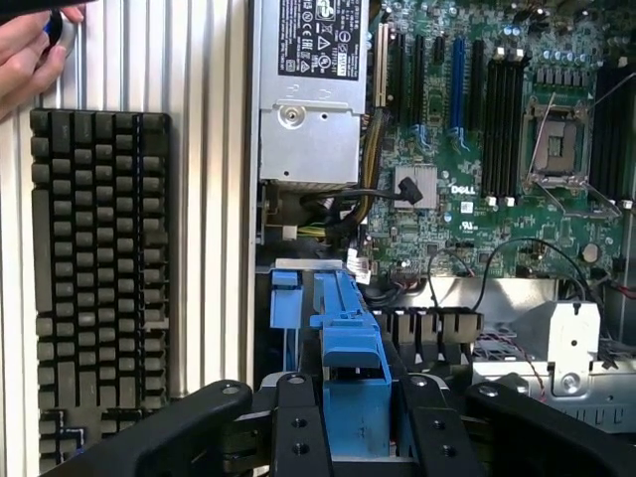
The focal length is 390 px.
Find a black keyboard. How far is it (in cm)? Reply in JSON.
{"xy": [100, 163], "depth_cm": 36.3}
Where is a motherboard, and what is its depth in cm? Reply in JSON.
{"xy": [509, 99], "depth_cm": 40.7}
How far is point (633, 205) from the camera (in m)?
0.423
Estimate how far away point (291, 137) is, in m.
0.245
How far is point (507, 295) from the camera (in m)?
0.441
